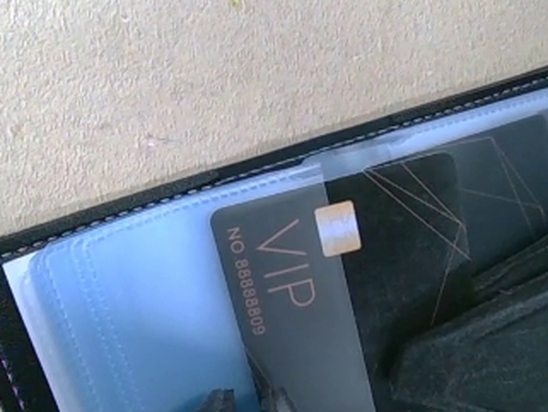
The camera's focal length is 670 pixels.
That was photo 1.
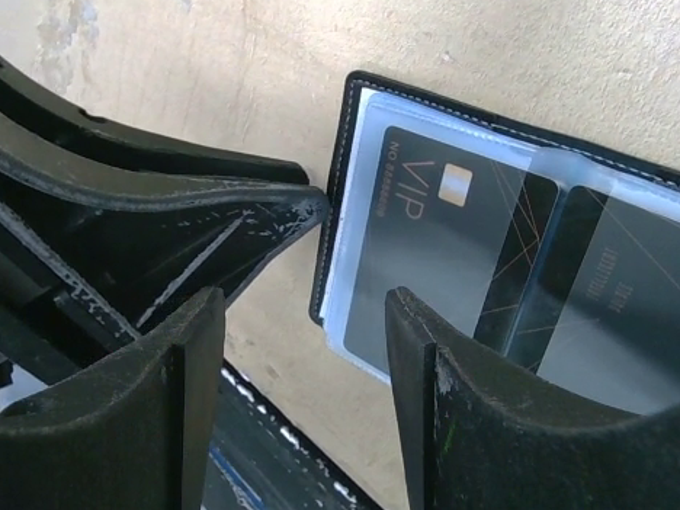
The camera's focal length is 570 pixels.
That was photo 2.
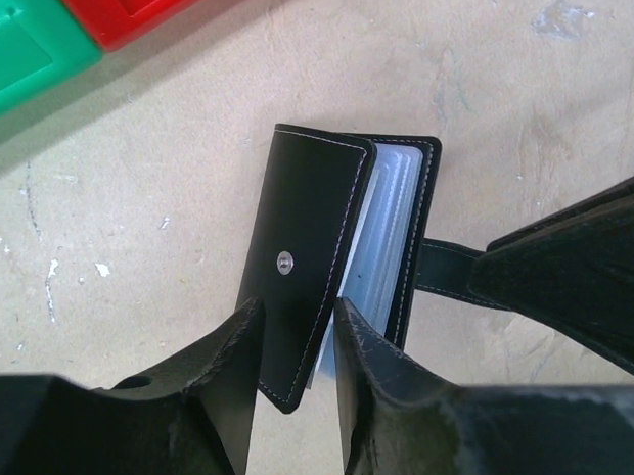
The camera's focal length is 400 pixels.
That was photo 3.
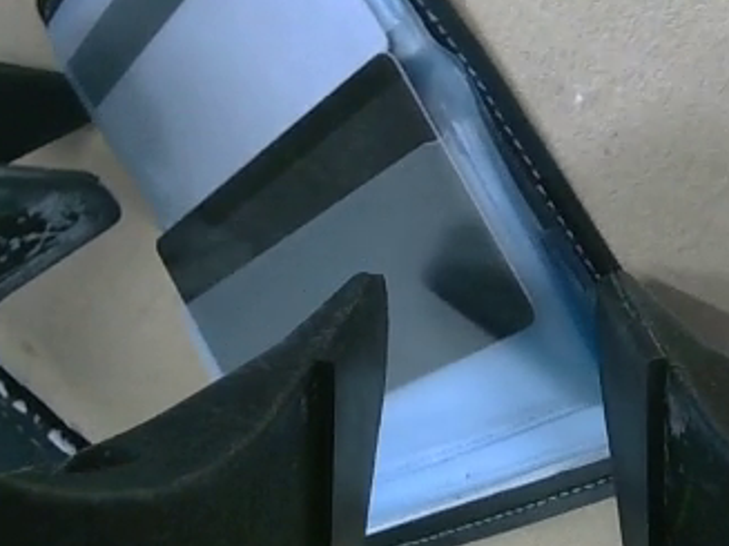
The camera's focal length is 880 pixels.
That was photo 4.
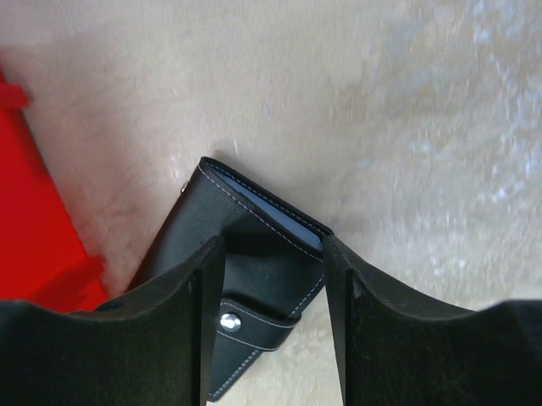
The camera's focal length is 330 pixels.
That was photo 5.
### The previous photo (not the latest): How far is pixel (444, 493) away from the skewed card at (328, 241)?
Best guess: 2.3 in.

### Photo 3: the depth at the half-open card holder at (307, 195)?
About 6.0 in from the camera.

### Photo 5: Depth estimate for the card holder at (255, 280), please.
It's 6.0 in away.

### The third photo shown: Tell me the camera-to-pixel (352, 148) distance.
Maybe 5.6 in.

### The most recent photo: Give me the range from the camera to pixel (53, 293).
Maybe 5.8 in.

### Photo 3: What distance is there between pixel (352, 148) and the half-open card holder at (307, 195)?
Straight line: 1.0 in.

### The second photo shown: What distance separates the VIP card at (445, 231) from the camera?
6.8 in or so.

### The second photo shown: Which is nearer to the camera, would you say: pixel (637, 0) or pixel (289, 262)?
It looks like pixel (637, 0) is nearer.

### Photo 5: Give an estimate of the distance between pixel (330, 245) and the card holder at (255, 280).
About 1.6 in, straight-line.

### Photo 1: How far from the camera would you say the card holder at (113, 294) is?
It's about 5.4 in away.

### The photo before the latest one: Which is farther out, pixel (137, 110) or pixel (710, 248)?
Pixel (137, 110) is the farther one.

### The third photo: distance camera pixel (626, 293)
I'd say 3.9 in.

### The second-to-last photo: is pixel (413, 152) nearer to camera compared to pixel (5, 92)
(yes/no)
yes

